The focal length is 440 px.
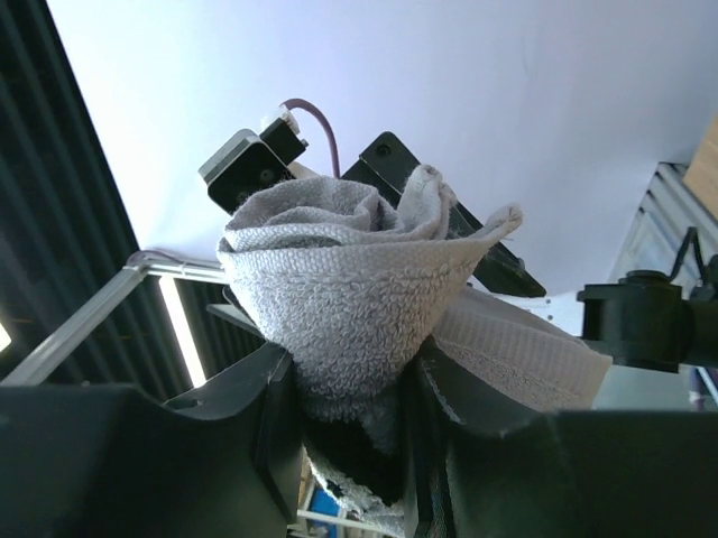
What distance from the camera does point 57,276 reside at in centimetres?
227.8

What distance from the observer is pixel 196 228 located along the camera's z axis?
2.848 ft

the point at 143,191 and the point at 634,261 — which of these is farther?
the point at 143,191

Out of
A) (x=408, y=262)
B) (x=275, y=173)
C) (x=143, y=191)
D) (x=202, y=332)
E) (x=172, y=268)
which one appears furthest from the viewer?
(x=202, y=332)

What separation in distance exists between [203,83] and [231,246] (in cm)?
67.4

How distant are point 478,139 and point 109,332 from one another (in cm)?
276.4

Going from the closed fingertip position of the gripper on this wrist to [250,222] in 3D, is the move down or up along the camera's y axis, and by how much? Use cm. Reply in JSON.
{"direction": "up", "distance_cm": 3.0}

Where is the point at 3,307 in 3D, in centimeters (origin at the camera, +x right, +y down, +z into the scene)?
(-169.2, 18.5, 206.0)

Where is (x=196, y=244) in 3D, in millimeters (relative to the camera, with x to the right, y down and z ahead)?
(-335, -49, 897)

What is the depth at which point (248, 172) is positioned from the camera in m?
0.238

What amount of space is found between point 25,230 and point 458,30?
2264mm

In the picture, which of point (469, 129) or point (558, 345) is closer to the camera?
point (558, 345)

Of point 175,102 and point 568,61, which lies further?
point 175,102

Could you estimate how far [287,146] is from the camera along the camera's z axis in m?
0.242

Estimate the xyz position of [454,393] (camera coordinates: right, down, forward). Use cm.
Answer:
(1.7, 2.3, 7.9)

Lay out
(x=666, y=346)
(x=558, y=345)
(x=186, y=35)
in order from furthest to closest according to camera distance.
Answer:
(x=186, y=35)
(x=666, y=346)
(x=558, y=345)

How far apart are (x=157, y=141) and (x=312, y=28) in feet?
1.147

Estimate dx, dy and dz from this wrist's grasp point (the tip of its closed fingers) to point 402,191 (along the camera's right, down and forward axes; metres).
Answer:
(0.024, -0.058, 0.079)

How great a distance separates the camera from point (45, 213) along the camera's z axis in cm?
211.1

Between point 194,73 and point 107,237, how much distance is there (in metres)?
2.189

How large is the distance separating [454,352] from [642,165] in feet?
2.144

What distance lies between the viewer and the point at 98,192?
7.729 feet

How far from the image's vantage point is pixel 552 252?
75.5 cm

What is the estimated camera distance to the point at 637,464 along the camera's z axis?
31 mm

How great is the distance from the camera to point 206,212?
0.839 metres

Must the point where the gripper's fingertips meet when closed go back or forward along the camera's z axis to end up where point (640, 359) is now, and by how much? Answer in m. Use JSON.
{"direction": "forward", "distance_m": 0.232}

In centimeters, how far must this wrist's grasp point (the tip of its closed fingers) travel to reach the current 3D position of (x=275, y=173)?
12.8
